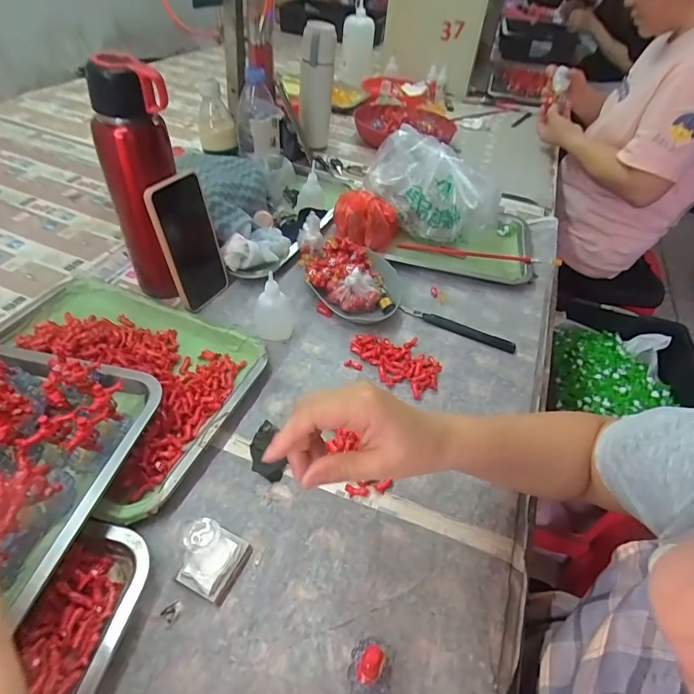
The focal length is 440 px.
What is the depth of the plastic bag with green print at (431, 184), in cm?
71.9
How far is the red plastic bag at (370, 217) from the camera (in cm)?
68.8
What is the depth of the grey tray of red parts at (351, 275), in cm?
61.0
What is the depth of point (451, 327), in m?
0.588
